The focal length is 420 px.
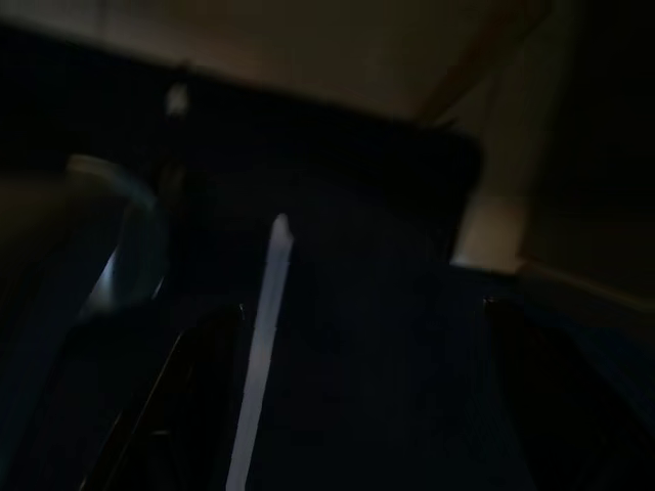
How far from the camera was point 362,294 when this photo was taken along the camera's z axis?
1.960 ft

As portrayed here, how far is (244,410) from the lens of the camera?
0.567 meters

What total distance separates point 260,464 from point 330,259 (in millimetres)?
304

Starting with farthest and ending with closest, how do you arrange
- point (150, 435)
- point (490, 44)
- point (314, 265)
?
point (314, 265) > point (490, 44) > point (150, 435)

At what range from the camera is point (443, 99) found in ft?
1.801

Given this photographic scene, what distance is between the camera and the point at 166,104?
53.6cm

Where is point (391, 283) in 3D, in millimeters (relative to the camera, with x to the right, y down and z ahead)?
(91, 63, 606)

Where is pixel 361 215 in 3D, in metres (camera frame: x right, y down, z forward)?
(0.046, -0.036, 0.587)

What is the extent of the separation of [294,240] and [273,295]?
8.0cm

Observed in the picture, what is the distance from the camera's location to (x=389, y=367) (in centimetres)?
61.8

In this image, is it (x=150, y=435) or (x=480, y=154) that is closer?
(x=150, y=435)

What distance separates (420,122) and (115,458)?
1.952 ft

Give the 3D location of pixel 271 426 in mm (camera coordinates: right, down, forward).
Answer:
(-80, 259, 577)

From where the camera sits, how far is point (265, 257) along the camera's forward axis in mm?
563

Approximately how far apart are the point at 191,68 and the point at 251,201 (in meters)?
0.190

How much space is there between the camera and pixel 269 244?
0.563 metres

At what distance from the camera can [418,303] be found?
2.031 ft

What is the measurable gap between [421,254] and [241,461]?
387 mm

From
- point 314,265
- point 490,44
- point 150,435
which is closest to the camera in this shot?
point 150,435

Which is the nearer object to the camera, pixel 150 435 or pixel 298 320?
pixel 150 435

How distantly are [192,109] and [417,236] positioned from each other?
0.357m

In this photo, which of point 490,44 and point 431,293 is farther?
point 431,293

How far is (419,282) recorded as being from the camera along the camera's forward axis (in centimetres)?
61.5
